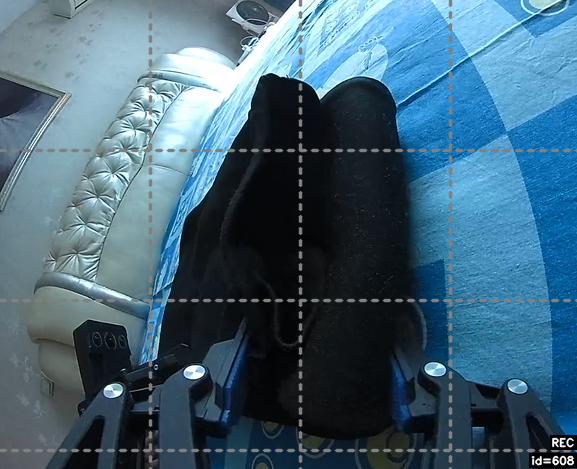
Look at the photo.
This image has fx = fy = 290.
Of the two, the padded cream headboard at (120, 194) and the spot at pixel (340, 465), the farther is the padded cream headboard at (120, 194).
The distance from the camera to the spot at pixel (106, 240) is 40.4 inches.
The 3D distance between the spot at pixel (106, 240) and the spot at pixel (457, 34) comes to 49.8 inches.
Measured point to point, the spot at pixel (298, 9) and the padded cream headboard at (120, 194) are 40.6 inches apart.
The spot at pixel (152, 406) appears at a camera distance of 2.5 inches.
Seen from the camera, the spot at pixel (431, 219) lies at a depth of 3.8 inches.
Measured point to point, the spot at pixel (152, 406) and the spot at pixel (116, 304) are 43.9 inches apart.
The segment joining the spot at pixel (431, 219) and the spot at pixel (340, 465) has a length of 4.2 inches.
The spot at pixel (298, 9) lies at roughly 29.0 inches from the camera.
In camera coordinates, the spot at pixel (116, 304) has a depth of 37.3 inches.
